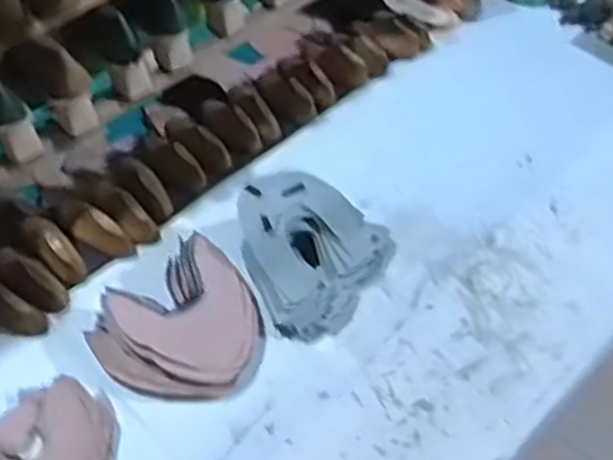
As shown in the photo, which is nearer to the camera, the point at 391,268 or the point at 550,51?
the point at 391,268

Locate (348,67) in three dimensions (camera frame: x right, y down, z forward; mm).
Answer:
(73, -284, 1284)

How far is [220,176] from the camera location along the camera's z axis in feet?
3.778

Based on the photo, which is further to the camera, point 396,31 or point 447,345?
point 396,31

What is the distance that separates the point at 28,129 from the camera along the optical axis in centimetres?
103.0

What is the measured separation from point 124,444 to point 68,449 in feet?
0.215

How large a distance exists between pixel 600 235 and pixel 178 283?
2.214 feet

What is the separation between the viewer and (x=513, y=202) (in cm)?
116.2

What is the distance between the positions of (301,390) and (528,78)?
758 millimetres

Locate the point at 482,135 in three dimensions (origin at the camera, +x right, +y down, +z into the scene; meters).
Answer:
(0.311, -0.166, 1.297)

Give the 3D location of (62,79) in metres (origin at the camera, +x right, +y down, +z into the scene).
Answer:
(-0.336, -0.208, 1.021)

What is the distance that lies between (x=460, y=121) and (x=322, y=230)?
0.449 m

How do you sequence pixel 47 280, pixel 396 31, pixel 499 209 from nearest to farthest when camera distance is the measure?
pixel 47 280, pixel 499 209, pixel 396 31

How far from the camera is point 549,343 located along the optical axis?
100.1 cm

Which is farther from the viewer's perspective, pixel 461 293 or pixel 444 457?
pixel 461 293

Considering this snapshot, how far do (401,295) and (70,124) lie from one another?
533 mm

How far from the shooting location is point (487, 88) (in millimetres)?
1348

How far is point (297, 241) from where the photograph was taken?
1.037m

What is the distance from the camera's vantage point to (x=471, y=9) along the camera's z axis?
4.702ft

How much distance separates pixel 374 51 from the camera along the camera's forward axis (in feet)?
4.332

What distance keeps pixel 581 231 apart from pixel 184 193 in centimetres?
62.8

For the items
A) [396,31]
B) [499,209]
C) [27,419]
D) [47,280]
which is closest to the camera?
[27,419]

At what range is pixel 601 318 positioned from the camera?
1055 millimetres
